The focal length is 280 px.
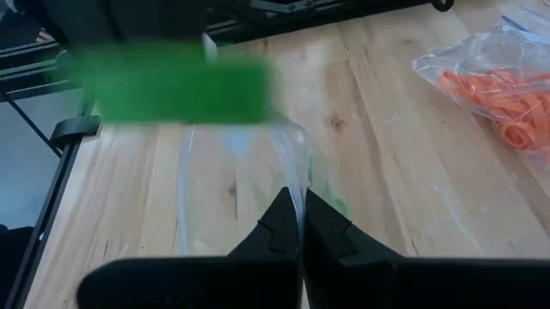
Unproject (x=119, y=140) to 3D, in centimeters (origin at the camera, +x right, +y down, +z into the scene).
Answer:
(-17.3, -1.5, 31.1)

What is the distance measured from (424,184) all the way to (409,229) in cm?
4.0

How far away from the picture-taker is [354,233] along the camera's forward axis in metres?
0.07

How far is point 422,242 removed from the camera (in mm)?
203

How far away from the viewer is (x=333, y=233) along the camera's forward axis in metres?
0.07

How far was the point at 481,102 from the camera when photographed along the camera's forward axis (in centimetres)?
22.9

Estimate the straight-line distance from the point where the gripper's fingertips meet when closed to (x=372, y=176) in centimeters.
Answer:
14.6

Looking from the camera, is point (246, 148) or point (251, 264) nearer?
point (251, 264)

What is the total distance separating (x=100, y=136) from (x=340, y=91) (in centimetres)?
27.4

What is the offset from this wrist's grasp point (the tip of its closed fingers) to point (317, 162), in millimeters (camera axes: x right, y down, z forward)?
(29, -10, 143)

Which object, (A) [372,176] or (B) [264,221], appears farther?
(A) [372,176]

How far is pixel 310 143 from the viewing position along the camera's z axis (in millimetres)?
264

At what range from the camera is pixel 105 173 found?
0.29 m

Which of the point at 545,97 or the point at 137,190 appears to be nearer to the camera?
the point at 545,97

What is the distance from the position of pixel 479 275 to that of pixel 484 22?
374mm

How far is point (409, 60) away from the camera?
0.30 metres

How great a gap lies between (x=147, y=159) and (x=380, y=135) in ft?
0.76

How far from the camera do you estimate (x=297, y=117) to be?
28.3 cm

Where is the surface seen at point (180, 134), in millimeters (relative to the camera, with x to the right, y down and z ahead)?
(-100, -21, 299)

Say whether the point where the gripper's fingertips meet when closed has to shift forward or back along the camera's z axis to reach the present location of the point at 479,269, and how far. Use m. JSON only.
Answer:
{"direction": "back", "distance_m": 0.073}

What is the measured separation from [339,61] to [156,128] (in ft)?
0.71

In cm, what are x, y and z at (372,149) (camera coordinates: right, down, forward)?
(8.8, -0.3, 24.9)

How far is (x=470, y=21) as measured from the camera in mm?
310

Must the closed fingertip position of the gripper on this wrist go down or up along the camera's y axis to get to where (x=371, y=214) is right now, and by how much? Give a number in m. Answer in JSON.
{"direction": "down", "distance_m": 0.029}

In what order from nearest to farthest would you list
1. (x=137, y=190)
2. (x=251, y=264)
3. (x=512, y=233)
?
1. (x=251, y=264)
2. (x=512, y=233)
3. (x=137, y=190)

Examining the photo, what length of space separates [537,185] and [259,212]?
21.4 cm

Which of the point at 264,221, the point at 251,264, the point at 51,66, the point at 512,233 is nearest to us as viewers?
the point at 251,264
